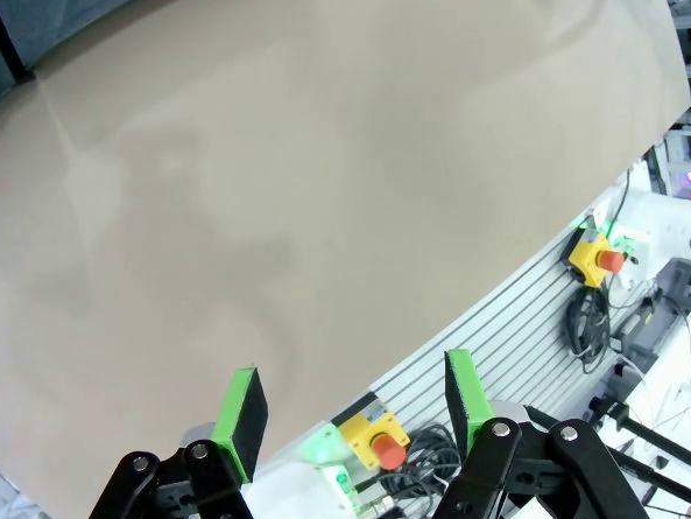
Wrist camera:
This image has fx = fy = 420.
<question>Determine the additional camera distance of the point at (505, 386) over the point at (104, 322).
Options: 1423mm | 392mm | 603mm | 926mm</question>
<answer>392mm</answer>
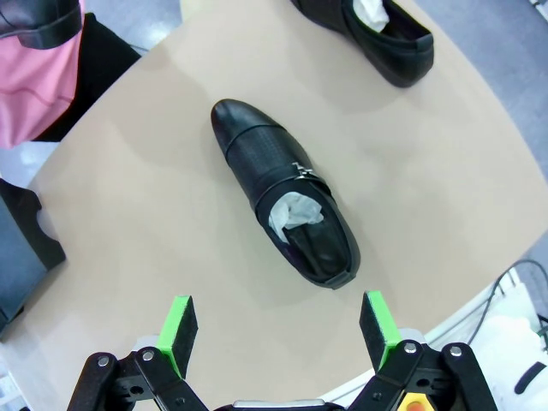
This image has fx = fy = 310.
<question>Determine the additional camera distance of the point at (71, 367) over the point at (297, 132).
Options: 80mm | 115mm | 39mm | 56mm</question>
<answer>80mm</answer>
